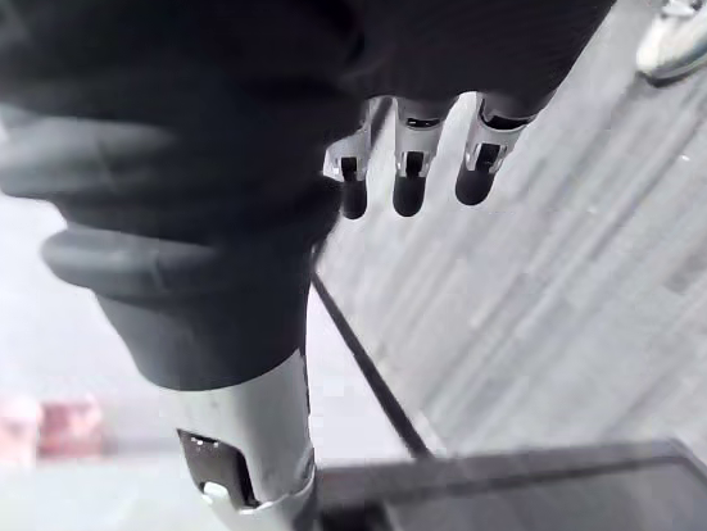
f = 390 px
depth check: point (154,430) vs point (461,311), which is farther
point (461,311)

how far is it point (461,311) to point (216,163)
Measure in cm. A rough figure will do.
83

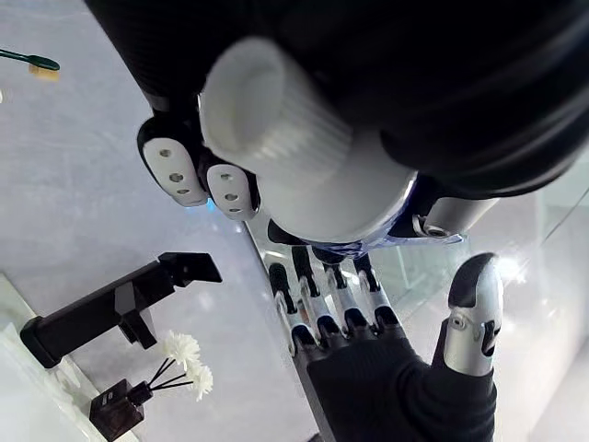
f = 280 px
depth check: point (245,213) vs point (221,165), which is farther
point (245,213)

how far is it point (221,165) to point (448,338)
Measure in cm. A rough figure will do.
10

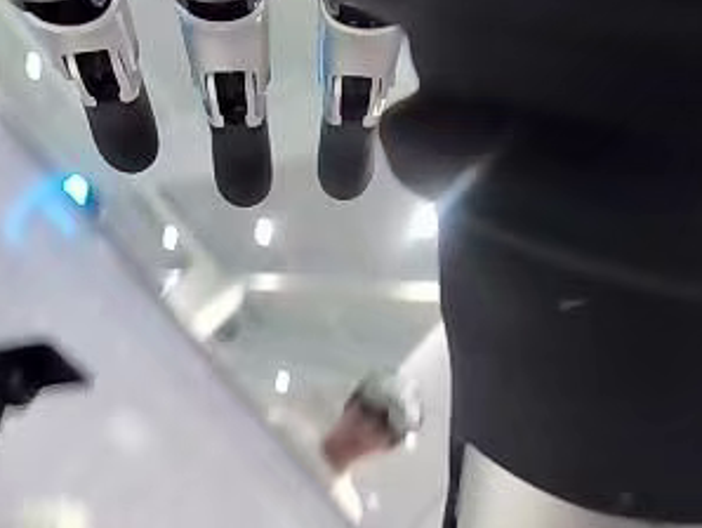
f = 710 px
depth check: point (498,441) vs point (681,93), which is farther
point (498,441)

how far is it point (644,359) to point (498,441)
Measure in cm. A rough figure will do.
2

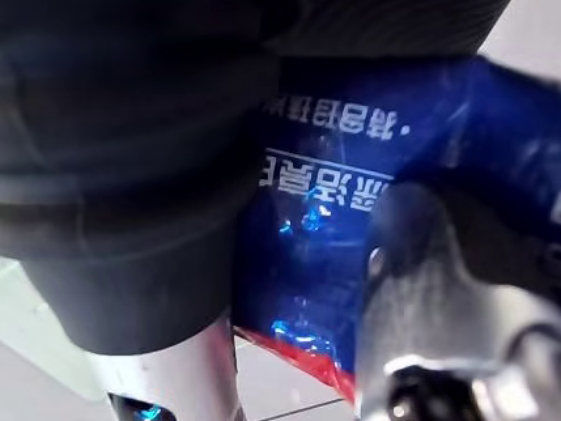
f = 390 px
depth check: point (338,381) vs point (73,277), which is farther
point (338,381)

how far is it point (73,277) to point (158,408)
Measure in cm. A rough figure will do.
4

